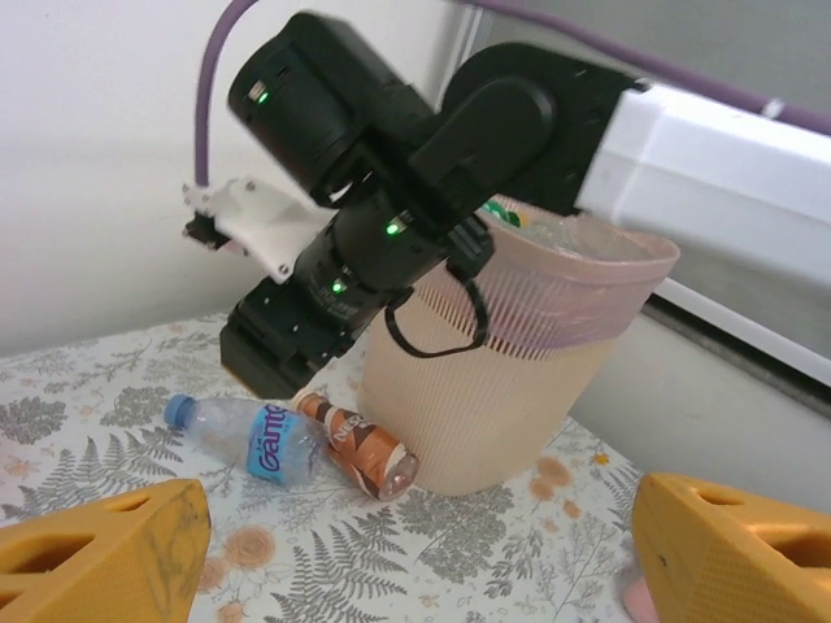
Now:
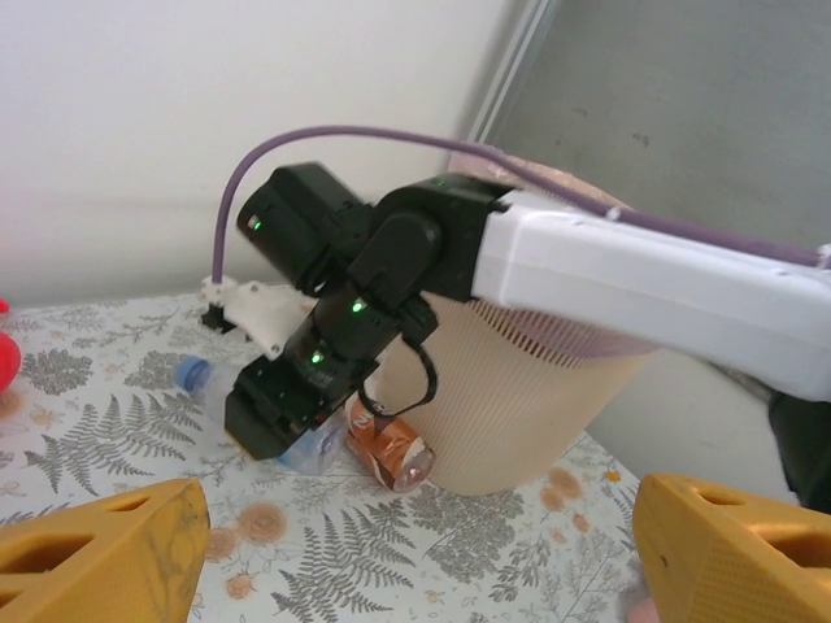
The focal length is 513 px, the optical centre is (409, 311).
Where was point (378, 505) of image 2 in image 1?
[366, 516]
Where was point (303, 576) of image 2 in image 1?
[295, 596]
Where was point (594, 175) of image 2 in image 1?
hidden
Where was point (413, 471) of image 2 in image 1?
[398, 478]
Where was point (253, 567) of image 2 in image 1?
[244, 593]
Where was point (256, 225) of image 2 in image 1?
moved
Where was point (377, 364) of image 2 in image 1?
moved
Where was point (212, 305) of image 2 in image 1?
moved
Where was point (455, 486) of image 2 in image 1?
[442, 487]
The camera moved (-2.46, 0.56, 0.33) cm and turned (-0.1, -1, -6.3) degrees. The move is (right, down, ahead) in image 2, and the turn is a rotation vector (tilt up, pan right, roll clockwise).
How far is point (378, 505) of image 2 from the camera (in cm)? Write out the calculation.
Same point in image 1: (366, 516)
Lens distortion: small
Corrected for the turn = (366, 516) rotated by (0.1, 1, 6.3) degrees = (353, 509)
Disparity in x = 353 - 378 = -25 px
Pixels from centre = 353 - 409 = -56 px
Depth = (focal length × move right - pixels from centre × move ahead) / disparity = (513 × (-2.46) - (-56) × 0.33) / (-25) = (-1261.98 - (-18.48)) / (-25) = -1243.5 / (-25) = 49.7 cm
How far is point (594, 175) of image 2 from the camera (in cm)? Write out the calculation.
Same point in image 1: hidden, so can't triangulate
Estimated depth ≈ 78.7 cm
